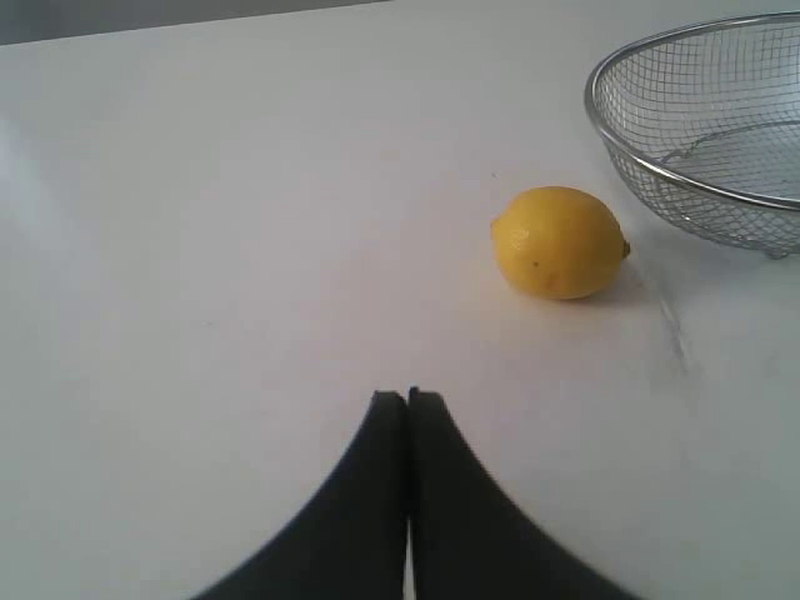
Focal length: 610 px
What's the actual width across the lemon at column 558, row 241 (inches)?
2.5 in.

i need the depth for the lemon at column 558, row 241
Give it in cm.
27.9 cm.

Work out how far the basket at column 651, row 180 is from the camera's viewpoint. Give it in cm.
30.4 cm.

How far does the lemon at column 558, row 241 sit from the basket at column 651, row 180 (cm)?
6.6 cm.

